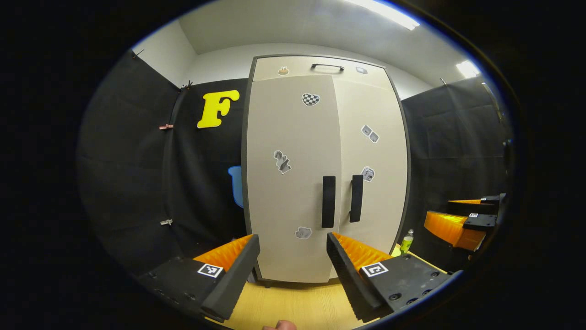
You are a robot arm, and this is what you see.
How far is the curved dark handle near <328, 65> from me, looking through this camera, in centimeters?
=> 42
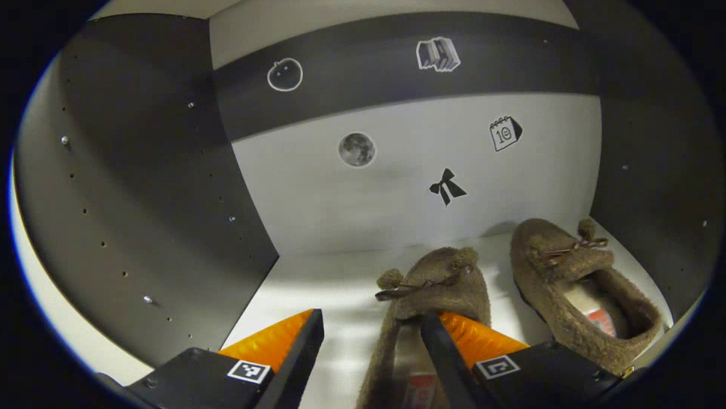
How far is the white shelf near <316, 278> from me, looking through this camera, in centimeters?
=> 29
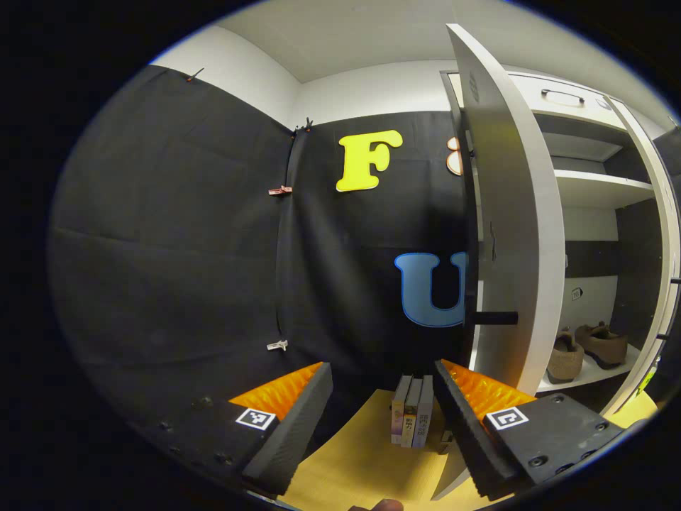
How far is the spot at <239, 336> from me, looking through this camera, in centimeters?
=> 71
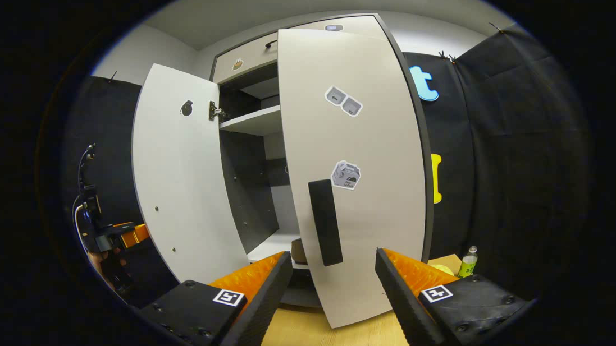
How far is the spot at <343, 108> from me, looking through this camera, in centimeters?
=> 32
